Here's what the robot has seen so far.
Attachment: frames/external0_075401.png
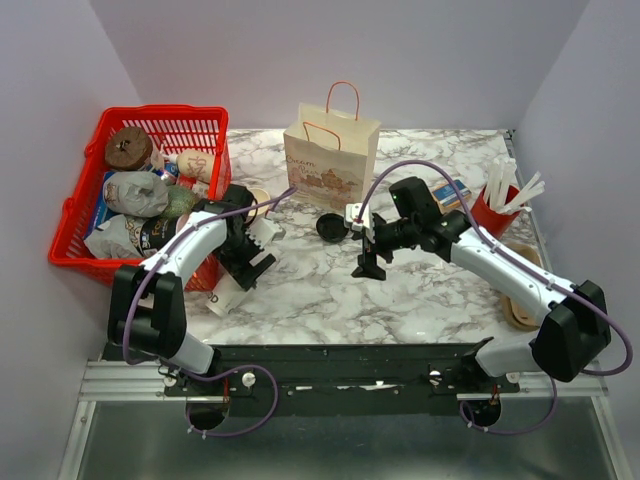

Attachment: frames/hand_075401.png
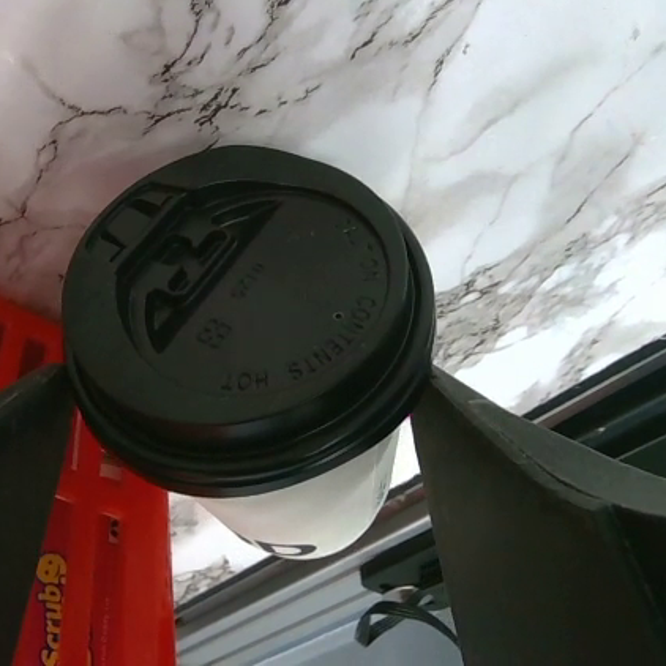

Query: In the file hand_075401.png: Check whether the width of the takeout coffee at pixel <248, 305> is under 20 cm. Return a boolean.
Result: True
